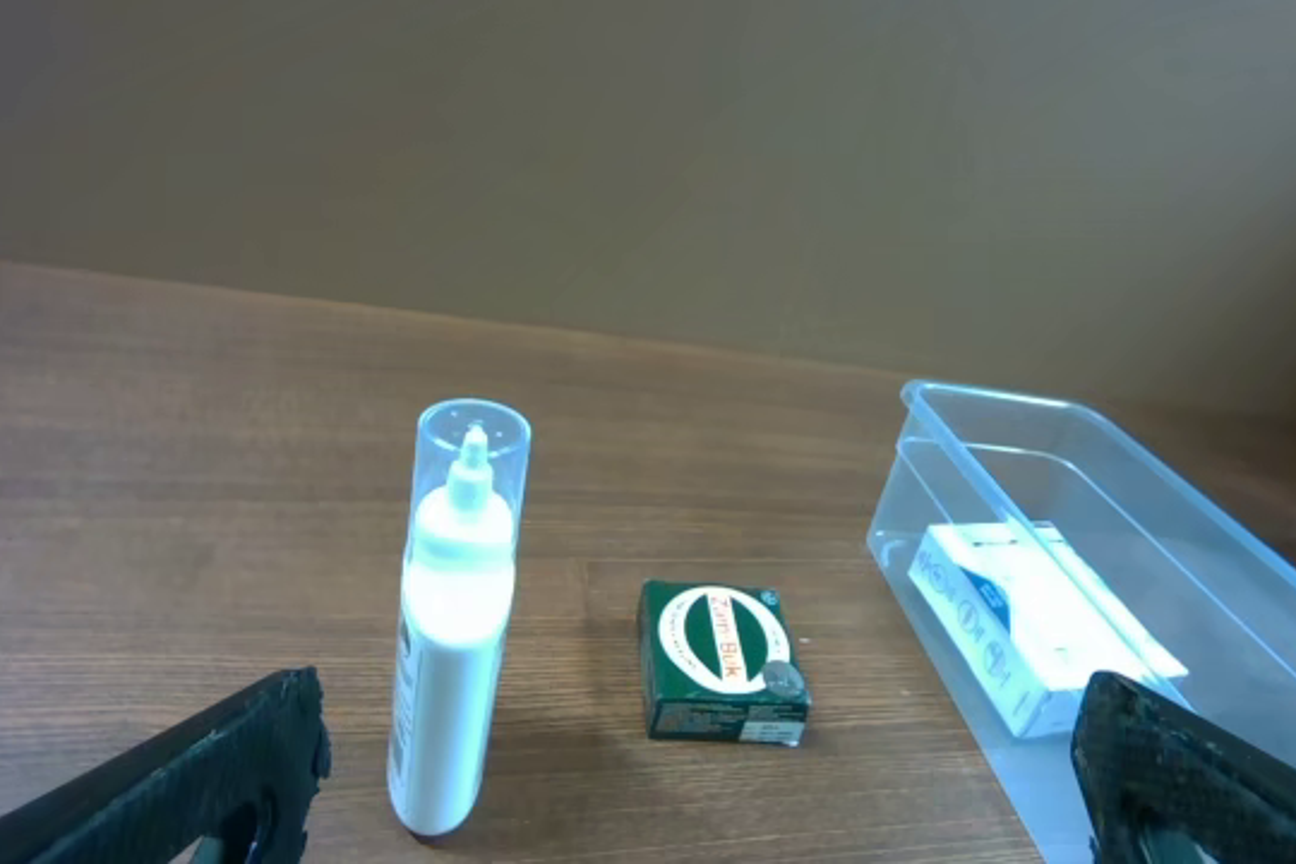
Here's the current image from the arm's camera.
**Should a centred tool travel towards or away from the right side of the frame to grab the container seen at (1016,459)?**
Towards

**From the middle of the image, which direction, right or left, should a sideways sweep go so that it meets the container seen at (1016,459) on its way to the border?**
Right

